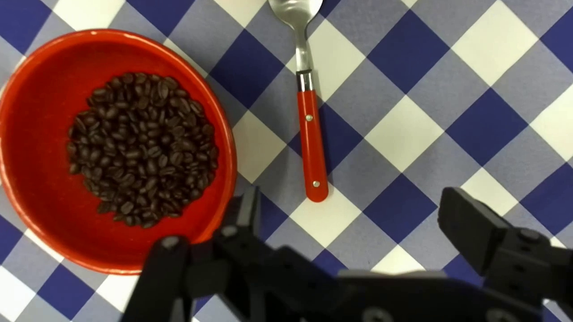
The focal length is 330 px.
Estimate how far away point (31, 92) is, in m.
0.221
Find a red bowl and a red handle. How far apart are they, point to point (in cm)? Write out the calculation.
Red bowl: pixel (72, 65), depth ≈ 22.3 cm
Red handle: pixel (311, 137), depth ≈ 24.2 cm
Difference across the image ≈ 17.0 cm
Depth difference = 24.2 - 22.3 = 1.9 cm
Total distance = √(difference across the image² + depth difference²) = √(17.0² + 1.9²) = 17.1 cm
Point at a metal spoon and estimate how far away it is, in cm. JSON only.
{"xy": [301, 14], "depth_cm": 23.1}
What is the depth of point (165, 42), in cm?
24.8
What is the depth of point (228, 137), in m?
0.203
